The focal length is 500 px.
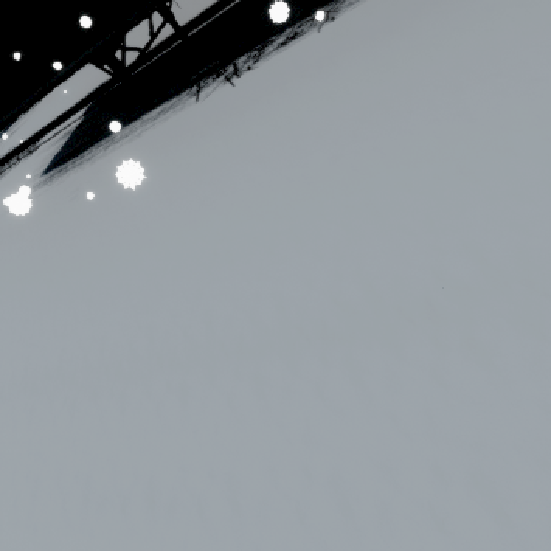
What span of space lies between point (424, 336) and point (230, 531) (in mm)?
1394

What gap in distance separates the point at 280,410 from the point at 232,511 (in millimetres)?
580

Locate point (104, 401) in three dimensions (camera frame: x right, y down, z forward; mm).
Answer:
(-1350, 992, 3829)

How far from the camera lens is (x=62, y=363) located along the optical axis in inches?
182

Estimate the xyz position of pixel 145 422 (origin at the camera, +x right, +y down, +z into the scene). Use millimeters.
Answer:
(-906, 1021, 3368)

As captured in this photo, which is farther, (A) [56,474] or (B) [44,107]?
(B) [44,107]

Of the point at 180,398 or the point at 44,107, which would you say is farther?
the point at 44,107

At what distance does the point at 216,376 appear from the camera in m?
3.25

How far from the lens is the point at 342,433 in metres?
2.44

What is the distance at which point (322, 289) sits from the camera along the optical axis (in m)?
3.20

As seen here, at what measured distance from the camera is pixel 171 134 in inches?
283

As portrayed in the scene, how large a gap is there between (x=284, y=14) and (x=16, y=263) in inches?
246

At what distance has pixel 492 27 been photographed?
4031 mm

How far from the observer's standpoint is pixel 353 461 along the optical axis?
91.5 inches

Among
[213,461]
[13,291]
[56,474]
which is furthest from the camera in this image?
[13,291]

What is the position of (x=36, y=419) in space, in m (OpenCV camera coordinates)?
(-2.10, 1.27, 4.23)

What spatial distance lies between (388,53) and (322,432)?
375cm

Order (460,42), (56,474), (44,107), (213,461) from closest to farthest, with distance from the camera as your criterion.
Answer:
(213,461) < (56,474) < (460,42) < (44,107)

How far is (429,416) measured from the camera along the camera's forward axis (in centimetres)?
227

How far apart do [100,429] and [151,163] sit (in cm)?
423

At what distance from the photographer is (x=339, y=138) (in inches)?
169

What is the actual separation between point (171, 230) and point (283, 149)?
4.60 feet

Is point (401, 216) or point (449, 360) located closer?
point (449, 360)
